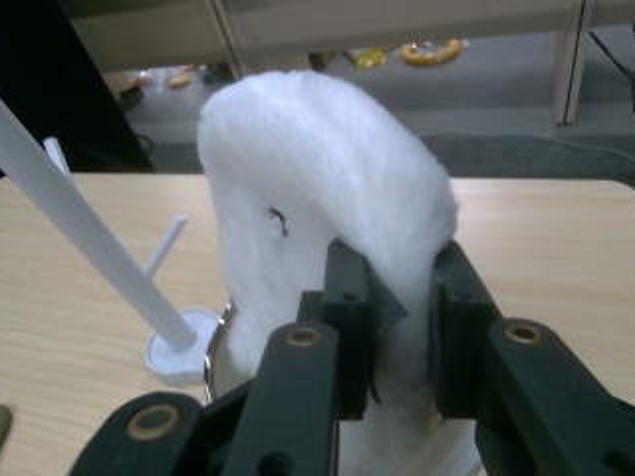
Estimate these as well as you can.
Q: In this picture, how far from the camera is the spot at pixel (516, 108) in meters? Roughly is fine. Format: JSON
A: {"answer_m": 1.5}
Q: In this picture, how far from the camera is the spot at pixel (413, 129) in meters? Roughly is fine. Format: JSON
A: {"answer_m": 1.6}
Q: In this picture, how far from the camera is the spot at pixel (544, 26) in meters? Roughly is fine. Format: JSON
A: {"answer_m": 1.2}
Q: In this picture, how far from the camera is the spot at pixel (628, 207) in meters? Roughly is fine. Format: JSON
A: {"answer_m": 0.3}
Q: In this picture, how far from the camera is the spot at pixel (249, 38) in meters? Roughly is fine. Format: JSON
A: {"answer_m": 1.6}
